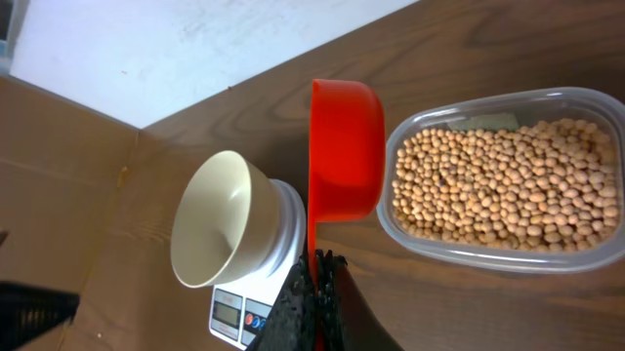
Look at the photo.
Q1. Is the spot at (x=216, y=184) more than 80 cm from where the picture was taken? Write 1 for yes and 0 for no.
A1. 0

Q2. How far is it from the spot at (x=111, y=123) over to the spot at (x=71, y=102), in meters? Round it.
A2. Just about 0.12 m.

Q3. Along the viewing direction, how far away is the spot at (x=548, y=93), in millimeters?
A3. Around 210 mm.

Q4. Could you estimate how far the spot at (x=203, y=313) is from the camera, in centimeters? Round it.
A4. Maybe 49 cm.

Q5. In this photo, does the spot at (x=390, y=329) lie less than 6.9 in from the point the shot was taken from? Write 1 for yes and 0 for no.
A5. 0

